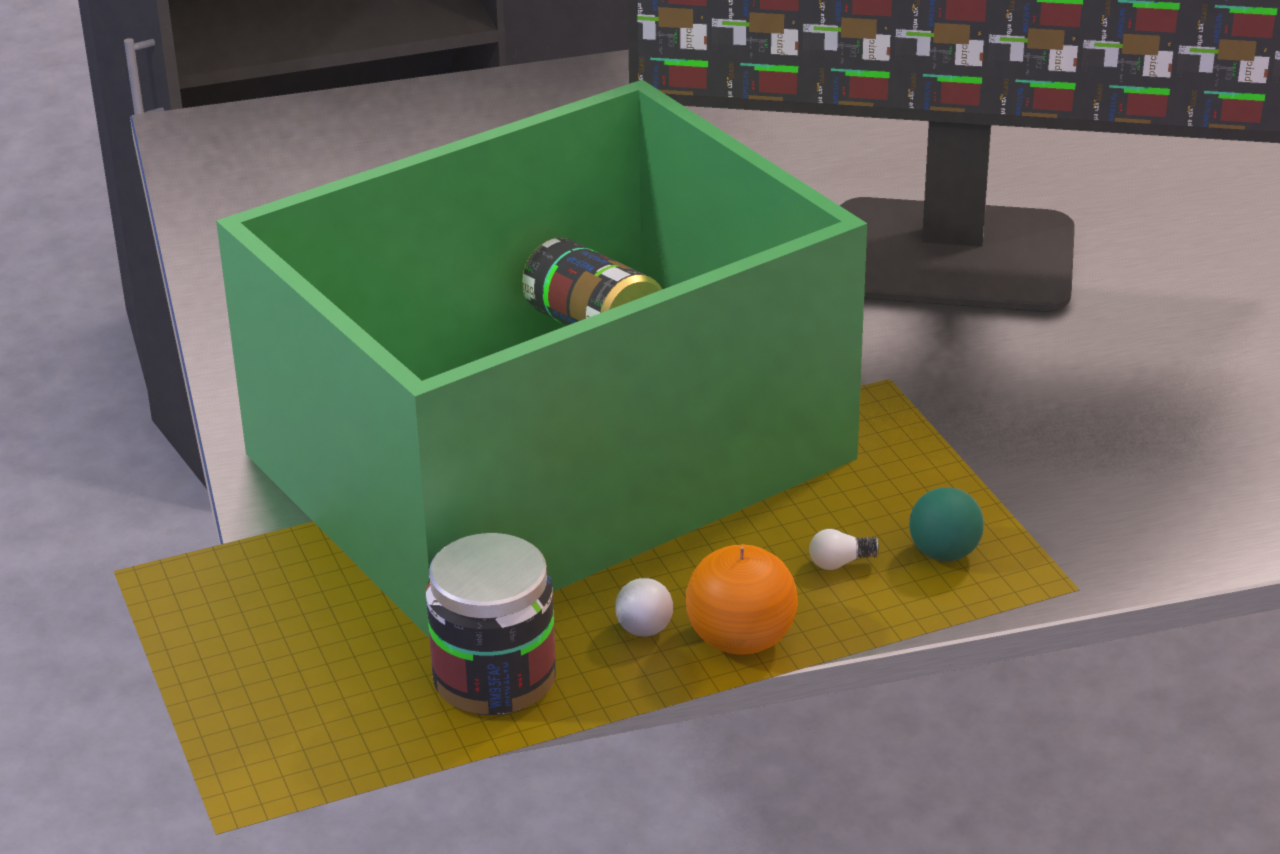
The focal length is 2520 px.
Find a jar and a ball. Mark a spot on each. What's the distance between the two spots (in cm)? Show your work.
Jar: pixel (491, 624), depth ≈ 174.2 cm
Ball: pixel (644, 607), depth ≈ 183.6 cm
Gap across the image ≈ 10.6 cm
Depth gap = 183.6 - 174.2 = 9.4 cm
Distance = √(gap across the image² + depth gap²) = √(10.6² + 9.4²) = 14.2 cm
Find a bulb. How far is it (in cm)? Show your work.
Pixel: (840, 548)
Edge pixels: (809, 549), (878, 549)
Size in the image = 878 - 809 = 69 px
Real size ≈ 5.3 cm
Depth = focal length × real size / size in the image = 2520 × 5.3 / 69 = 193.6 cm
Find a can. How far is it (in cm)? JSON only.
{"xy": [579, 281], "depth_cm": 204.8}
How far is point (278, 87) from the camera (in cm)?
363.5
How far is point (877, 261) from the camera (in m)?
2.282
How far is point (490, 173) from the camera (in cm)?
205.8
